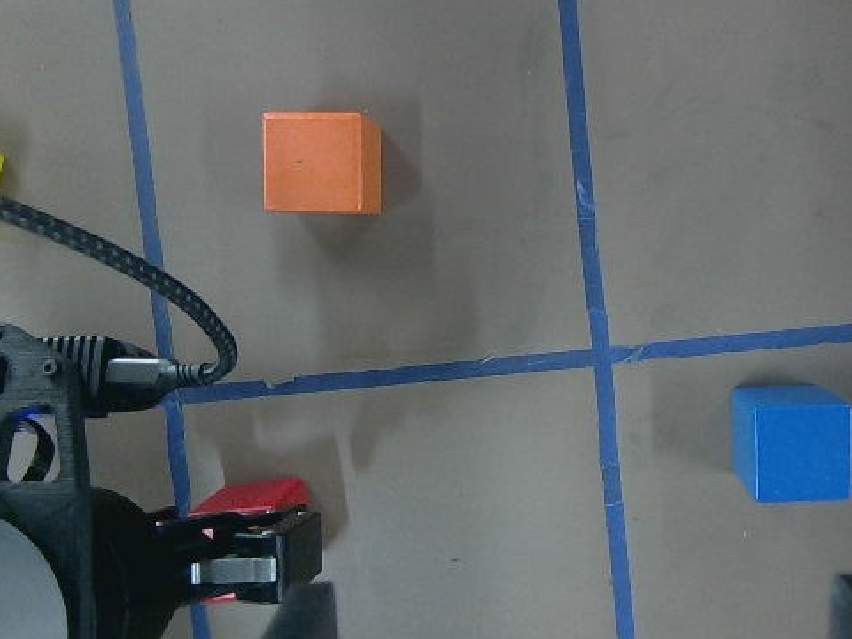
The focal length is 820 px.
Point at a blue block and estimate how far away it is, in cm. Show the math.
Pixel: (790, 429)
Endpoints: (792, 386), (792, 501)
Apparent size = 501 - 386 = 115 px
True size ~ 6.0 cm
Depth = focal length * true size / apparent size = 820 * 6.0 / 115 = 42.8 cm
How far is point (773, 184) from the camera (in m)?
0.44
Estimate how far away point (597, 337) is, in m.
0.46
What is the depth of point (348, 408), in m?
0.46
